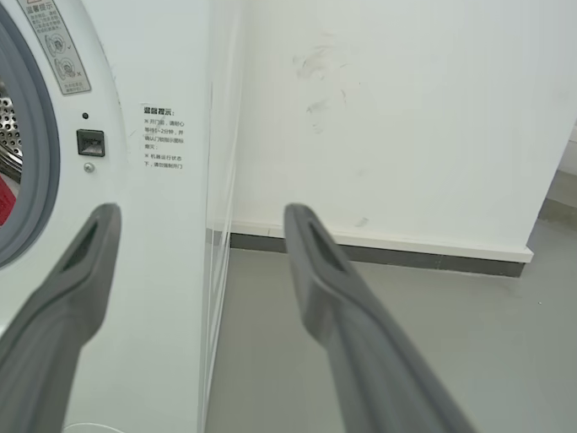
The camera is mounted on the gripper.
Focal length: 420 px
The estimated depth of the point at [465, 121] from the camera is 37 inches.
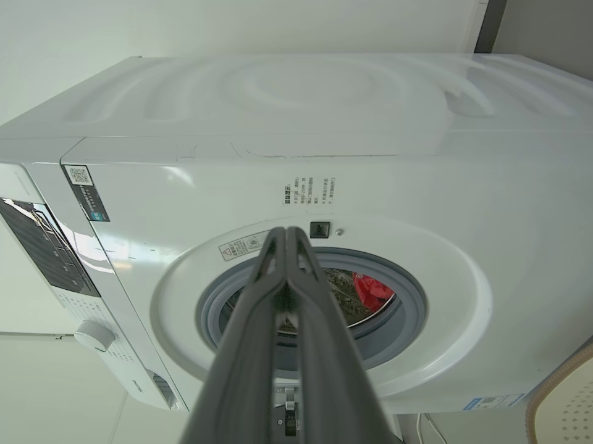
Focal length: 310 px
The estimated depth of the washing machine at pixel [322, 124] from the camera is 13 inches.
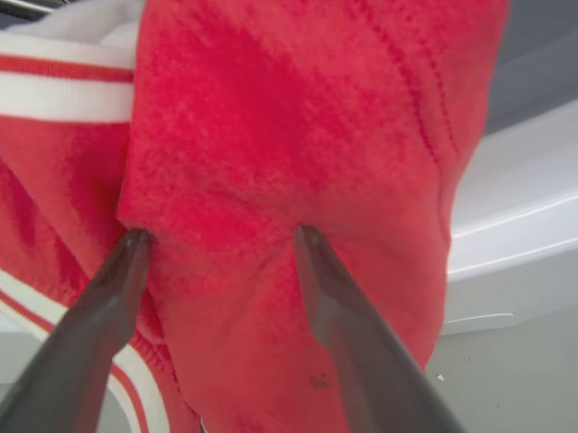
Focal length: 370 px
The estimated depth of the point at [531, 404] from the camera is 16 inches.
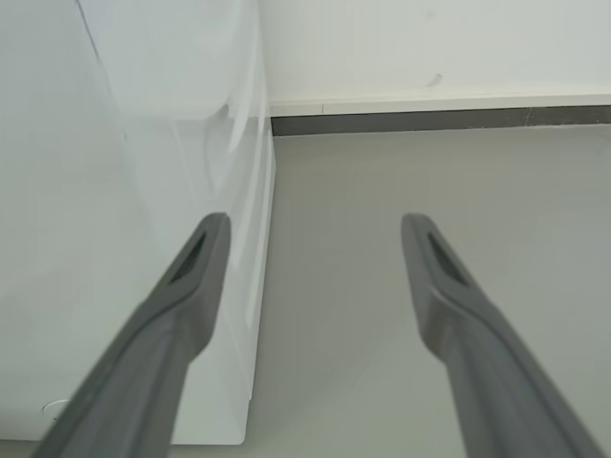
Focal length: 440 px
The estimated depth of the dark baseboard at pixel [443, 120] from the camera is 33 inches.
